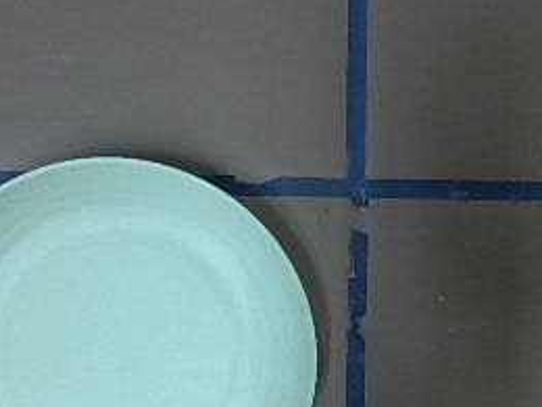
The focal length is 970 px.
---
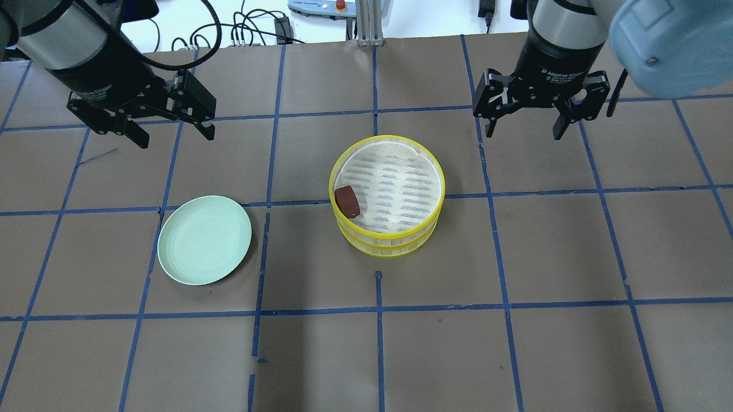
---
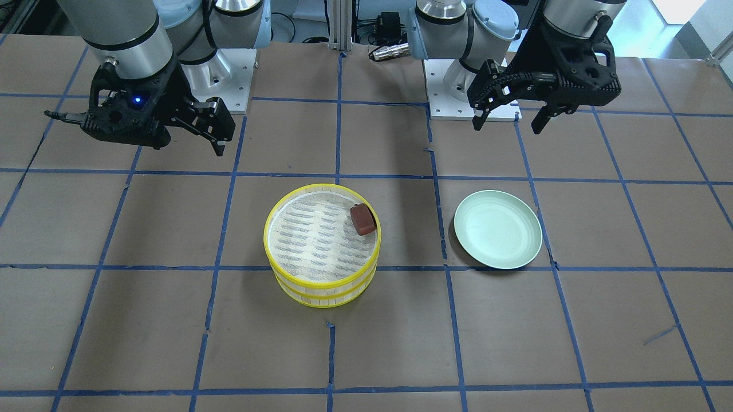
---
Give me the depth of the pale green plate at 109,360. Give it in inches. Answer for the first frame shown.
20.0
